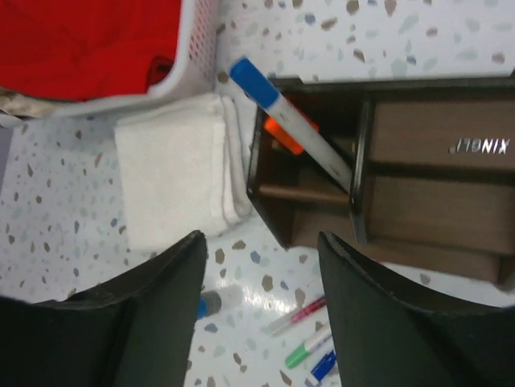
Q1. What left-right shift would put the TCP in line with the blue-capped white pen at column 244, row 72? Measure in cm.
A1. left 1.0 cm

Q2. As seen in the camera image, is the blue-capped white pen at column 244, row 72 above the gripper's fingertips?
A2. yes

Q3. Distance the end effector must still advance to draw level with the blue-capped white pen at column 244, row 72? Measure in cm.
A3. approximately 9.0 cm

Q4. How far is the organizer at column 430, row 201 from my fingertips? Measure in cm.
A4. approximately 13.9 cm

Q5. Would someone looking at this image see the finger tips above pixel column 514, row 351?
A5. yes

